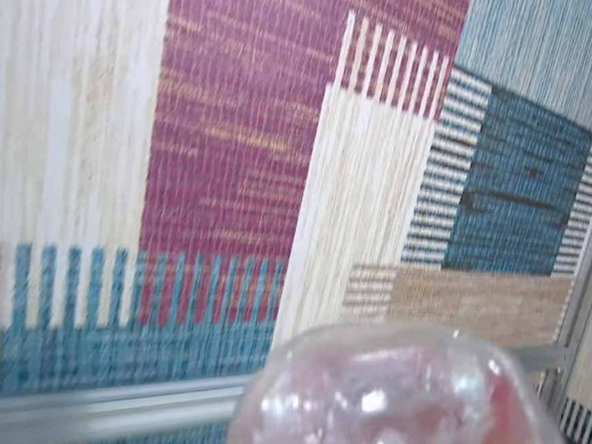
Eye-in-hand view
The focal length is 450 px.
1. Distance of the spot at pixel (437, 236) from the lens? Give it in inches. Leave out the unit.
20
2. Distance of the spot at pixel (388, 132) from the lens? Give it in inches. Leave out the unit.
18
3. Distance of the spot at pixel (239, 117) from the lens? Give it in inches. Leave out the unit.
15
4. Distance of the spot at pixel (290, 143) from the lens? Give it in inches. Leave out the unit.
16
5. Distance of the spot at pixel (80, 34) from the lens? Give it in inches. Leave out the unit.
13
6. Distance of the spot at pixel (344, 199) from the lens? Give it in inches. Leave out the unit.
18
